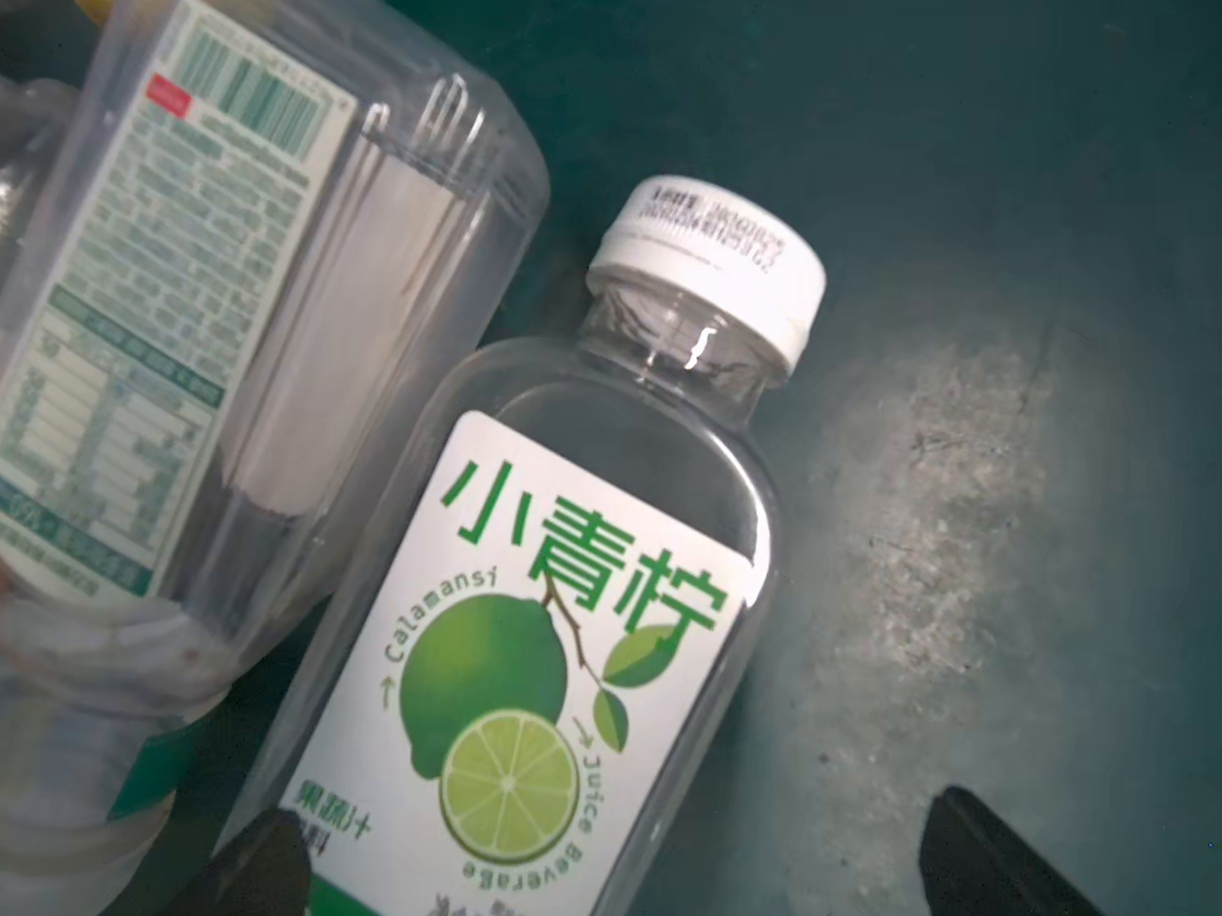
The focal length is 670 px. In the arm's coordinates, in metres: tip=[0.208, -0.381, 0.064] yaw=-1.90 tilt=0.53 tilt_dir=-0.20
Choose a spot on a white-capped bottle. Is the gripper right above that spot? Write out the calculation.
White-capped bottle: at (518, 676)
Where the gripper would land: (601, 792)
Gap right in the image ≈ -0.013 m
Gap up in the image ≈ 0.017 m
Image right, in the arm's axes = (cos(yaw), sin(yaw)) = (cos(-1.90), sin(-1.90)) = (-0.323, -0.946)
Image up, in the arm's axes = (-sin(yaw), cos(yaw)) = (0.946, -0.323)
Move = gap right · image right + gap up · image up = -0.013 · (-0.323, -0.946) + 0.017 · (0.946, -0.323) = (0.020, 0.007) m
New position = tip + move = (0.208, -0.381) + (0.020, 0.007) = (0.228, -0.374) m
Length of the move = √(0.020² + 0.007²) = 0.021 m
Lined up (within 0.02 m)? 0.021 ≥ 0.02, so no
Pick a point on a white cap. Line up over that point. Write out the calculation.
White cap: at (690, 232)
Where the gripper would land: (601, 792)
Gap right in the image ≈ 0.014 m
Gap up in the image ≈ 0.083 m
Image right, in the arm's axes = (cos(yaw), sin(yaw)) = (cos(-1.90), sin(-1.90)) = (-0.323, -0.946)
Image up, in the arm's axes = (-sin(yaw), cos(yaw)) = (0.946, -0.323)
Move = gap right · image right + gap up · image up = 0.014 · (-0.323, -0.946) + 0.083 · (0.946, -0.323) = (0.074, -0.040) m
New position = tip + move = (0.208, -0.381) + (0.074, -0.040) = (0.282, -0.421) m
Length of the move = √(0.074² + (-0.040)²) = 0.084 m
Already lined up (within 0.02 m)? 0.084 ≥ 0.02, so no
